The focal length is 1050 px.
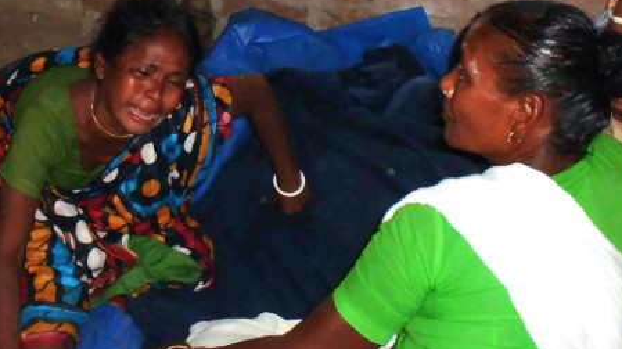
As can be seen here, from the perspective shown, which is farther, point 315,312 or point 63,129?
point 63,129

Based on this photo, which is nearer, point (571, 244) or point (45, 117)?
point (571, 244)

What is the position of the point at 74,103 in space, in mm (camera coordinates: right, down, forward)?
(-518, -157, 2343)

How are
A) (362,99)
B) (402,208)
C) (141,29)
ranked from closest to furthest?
(402,208)
(141,29)
(362,99)

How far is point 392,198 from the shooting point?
2.80m

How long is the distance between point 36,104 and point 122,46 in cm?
23

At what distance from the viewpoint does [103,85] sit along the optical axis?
232 centimetres

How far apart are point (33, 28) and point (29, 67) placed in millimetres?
1416

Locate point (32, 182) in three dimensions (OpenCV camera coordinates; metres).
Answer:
(-0.58, 0.01, 2.25)

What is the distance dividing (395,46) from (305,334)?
6.02 ft

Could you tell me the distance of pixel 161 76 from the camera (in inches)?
88.9

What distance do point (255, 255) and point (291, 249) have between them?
99mm

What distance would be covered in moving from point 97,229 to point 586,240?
53.7 inches

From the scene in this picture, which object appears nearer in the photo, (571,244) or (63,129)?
(571,244)

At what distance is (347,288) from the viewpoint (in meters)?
1.59

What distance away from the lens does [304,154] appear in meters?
2.98

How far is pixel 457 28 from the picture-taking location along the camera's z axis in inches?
136

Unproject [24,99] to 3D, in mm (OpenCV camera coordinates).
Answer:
(-636, -169, 2381)

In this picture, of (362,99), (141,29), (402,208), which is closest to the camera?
(402,208)

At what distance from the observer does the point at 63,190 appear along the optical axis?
2510mm

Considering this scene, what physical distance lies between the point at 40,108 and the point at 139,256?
482mm

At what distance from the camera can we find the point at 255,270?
271 centimetres

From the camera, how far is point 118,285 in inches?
102
